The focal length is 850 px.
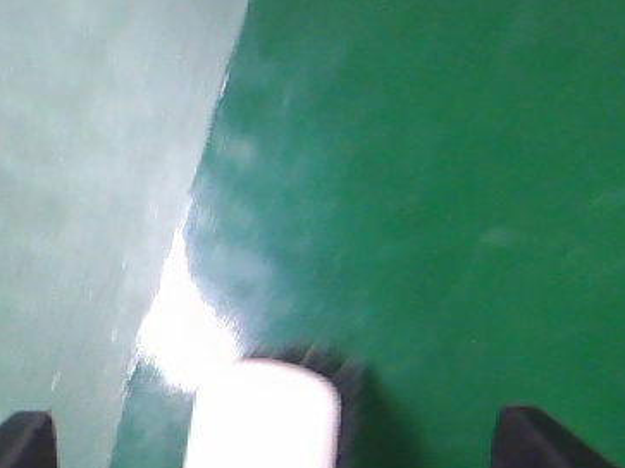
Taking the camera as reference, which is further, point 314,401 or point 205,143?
point 205,143

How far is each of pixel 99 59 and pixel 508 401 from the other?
0.179m

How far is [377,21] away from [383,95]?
2.5 cm

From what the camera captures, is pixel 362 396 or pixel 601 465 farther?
pixel 362 396

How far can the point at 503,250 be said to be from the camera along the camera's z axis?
0.893 ft

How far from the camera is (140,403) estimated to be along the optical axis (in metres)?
0.276

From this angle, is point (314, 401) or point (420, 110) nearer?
point (314, 401)

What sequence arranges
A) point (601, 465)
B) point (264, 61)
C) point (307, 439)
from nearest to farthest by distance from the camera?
point (601, 465)
point (307, 439)
point (264, 61)

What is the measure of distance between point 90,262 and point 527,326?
145 mm

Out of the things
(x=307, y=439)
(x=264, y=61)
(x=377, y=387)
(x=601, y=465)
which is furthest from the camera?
(x=264, y=61)

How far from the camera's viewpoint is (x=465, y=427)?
0.264 m

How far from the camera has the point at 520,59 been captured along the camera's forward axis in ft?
0.922

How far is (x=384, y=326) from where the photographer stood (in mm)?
273

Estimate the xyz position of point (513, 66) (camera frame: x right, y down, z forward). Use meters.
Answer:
(0.065, -0.054, 0.281)

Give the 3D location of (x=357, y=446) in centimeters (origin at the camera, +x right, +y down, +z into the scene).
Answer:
(1.4, 6.7, 26.8)

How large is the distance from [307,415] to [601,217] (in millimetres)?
117

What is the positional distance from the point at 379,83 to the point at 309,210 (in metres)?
0.048

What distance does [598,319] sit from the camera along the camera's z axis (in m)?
0.265

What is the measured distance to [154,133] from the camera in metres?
0.292

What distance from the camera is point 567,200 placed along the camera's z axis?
0.272 meters

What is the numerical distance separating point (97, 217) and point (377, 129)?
100mm

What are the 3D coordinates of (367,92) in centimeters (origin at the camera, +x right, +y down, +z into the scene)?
(1.8, -4.7, 28.5)

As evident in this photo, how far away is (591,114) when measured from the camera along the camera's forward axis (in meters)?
0.275
